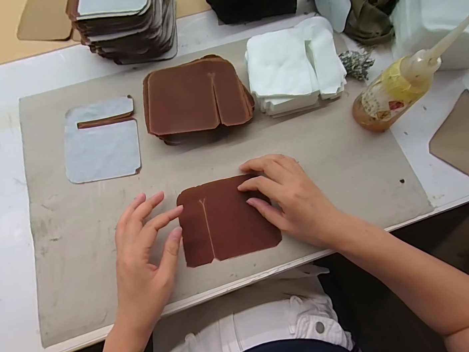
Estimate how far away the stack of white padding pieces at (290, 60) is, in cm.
38.4
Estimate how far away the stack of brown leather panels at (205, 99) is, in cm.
37.0
